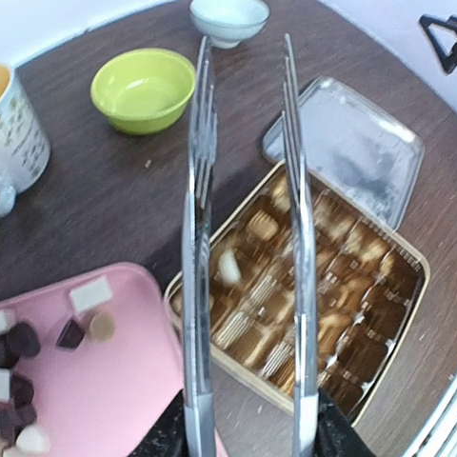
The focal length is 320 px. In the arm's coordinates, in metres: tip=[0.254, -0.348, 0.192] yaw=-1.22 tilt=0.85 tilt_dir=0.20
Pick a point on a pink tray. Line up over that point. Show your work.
Pink tray: pixel (101, 392)
Spot straight below the gripper: (214, 380)
Gap right in the picture ≈ -0.099 m
Gap up in the picture ≈ -0.019 m
Picture right, in the arm's axes = (cos(yaw), sin(yaw)) = (cos(-1.22), sin(-1.22)) = (0.344, -0.939)
Picture up, in the arm's axes = (-sin(yaw), cos(yaw)) = (0.939, 0.344)
Move = gap right * picture right + gap up * picture up = -0.099 * (0.344, -0.939) + (-0.019) * (0.939, 0.344) = (-0.052, 0.086) m
Goal = tip + move = (0.254, -0.348) + (-0.052, 0.086) = (0.202, -0.262) m
Length of the move = sqrt((-0.052)^2 + 0.086^2) = 0.100 m
Lined up before the move (within 0.02 m)? 0.100 >= 0.02, so no
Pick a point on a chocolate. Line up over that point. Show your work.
Chocolate: pixel (71, 337)
Spot straight below the gripper: (214, 380)
Gap right in the picture ≈ -0.122 m
Gap up in the picture ≈ 0.025 m
Picture right, in the arm's axes = (cos(yaw), sin(yaw)) = (cos(-1.22), sin(-1.22)) = (0.344, -0.939)
Picture up, in the arm's axes = (-sin(yaw), cos(yaw)) = (0.939, 0.344)
Move = gap right * picture right + gap up * picture up = -0.122 * (0.344, -0.939) + 0.025 * (0.939, 0.344) = (-0.018, 0.123) m
Goal = tip + move = (0.254, -0.348) + (-0.018, 0.123) = (0.236, -0.225) m
Length of the move = sqrt((-0.018)^2 + 0.123^2) = 0.124 m
Lined up before the move (within 0.02 m)? 0.124 >= 0.02, so no
